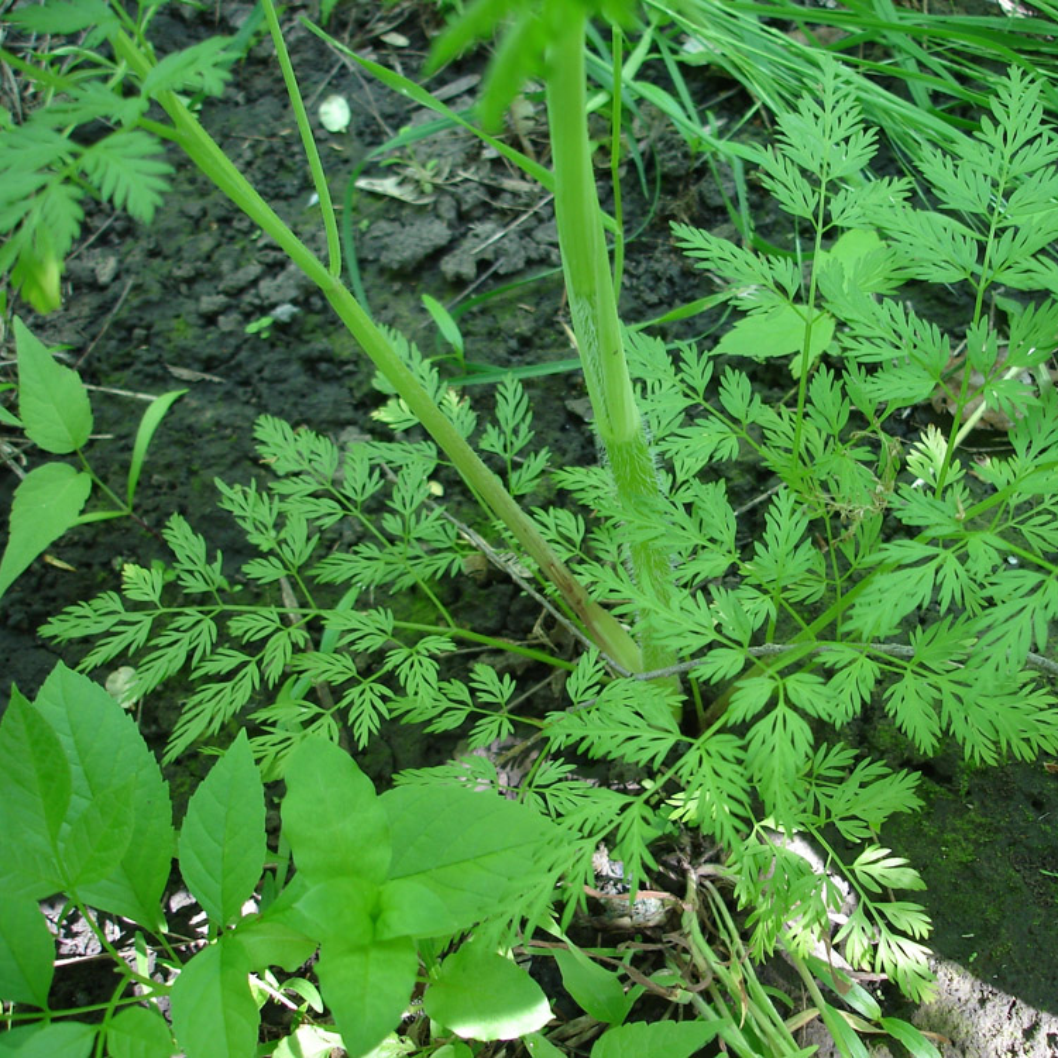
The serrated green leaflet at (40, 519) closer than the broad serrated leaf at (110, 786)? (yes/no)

No

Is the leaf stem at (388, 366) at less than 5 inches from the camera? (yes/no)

No

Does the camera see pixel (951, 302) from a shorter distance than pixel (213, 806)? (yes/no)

No

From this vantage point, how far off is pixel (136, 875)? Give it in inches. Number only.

11.1

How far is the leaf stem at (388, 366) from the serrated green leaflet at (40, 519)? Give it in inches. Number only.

6.7

